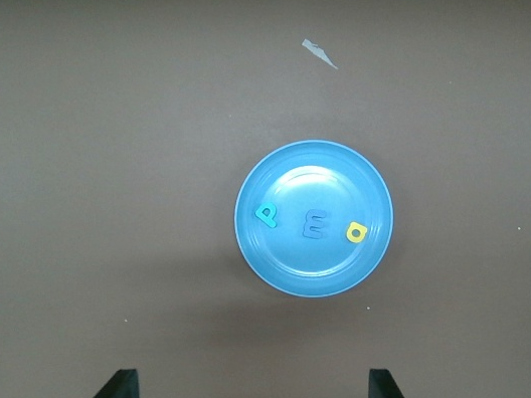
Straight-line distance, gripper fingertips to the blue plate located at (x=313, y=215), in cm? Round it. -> My estimate: 35 cm.
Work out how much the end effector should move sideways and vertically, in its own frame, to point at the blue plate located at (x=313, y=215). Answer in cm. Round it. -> The alignment correction needed for the blue plate located at (x=313, y=215) in gripper coordinates is 5 cm to the right and 5 cm up.
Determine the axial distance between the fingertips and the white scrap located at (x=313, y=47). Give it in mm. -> 347 mm or so.
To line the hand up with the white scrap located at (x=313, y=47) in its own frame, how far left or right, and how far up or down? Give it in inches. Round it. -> Move 2 in to the right and 10 in up.
